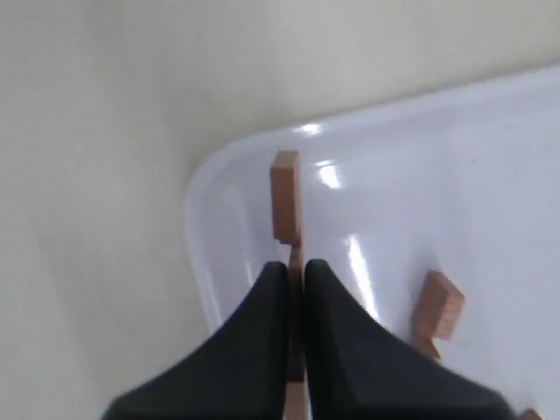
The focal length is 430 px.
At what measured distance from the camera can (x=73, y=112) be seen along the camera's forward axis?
0.17 meters

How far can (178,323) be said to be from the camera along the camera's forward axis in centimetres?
18.7

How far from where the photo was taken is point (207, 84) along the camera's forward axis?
0.17 m

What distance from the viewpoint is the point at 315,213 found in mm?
178

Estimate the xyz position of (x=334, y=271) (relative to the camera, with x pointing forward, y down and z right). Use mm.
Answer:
(182, 33, 23)

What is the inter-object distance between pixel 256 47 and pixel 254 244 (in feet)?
0.26

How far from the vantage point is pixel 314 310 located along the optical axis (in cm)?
9.0

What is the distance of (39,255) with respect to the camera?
7.17 inches

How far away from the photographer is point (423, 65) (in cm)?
16.9

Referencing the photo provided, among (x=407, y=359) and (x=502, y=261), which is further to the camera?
(x=502, y=261)

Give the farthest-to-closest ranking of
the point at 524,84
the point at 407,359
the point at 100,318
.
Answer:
the point at 100,318 → the point at 524,84 → the point at 407,359

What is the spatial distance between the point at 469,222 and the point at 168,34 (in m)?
0.14

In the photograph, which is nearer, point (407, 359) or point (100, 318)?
point (407, 359)

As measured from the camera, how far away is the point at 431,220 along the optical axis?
178 millimetres

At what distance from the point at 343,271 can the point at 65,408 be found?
0.453 feet

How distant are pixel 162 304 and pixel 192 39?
0.361 ft

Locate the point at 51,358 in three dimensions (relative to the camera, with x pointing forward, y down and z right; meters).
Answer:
(0.190, 0.072, -0.099)

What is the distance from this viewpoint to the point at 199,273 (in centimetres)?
18.2

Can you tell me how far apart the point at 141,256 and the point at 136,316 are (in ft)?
0.09

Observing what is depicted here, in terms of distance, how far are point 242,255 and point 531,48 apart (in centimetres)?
14.0

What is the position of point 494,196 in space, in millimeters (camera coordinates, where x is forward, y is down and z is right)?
(177, 1, 88)

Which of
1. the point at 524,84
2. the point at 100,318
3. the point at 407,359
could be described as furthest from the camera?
the point at 100,318
